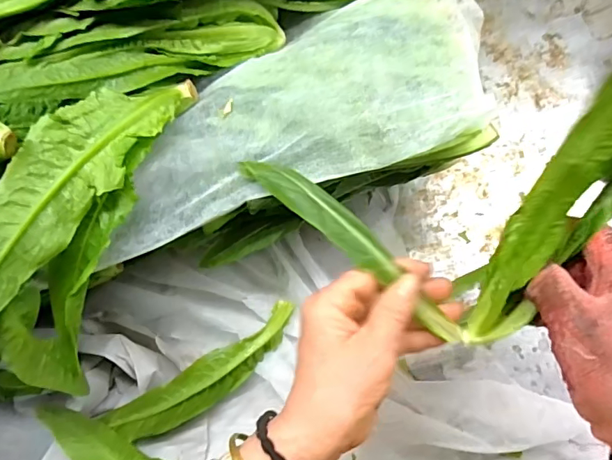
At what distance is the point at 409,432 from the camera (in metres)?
0.407

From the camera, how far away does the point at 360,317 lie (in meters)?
0.306

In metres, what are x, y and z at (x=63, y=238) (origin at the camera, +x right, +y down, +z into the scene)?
(-0.155, 0.005, 0.308)

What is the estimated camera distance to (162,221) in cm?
34.1

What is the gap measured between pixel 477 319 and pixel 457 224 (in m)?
0.167

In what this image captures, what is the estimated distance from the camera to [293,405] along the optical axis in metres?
0.289

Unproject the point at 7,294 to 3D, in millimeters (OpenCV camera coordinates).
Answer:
(-183, 39, 296)

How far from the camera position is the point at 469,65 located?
0.345 metres

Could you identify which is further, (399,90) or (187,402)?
(187,402)

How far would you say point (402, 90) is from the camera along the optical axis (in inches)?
12.98

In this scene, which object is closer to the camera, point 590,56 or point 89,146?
point 89,146

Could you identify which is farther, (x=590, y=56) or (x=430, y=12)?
(x=590, y=56)

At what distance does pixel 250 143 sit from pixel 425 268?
0.146 metres

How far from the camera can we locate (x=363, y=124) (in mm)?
319

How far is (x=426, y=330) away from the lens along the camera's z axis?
0.329 meters

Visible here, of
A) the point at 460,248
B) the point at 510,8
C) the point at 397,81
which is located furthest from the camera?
the point at 510,8

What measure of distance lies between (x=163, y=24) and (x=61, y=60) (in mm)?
74

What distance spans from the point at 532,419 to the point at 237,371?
0.251m

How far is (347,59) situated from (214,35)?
105mm

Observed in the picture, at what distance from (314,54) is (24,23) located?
20.5 centimetres

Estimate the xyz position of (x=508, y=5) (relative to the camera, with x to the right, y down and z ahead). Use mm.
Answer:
(224, -247, 533)

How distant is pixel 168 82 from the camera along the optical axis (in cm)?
36.0

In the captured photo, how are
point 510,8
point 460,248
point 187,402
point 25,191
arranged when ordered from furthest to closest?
point 510,8 → point 460,248 → point 187,402 → point 25,191
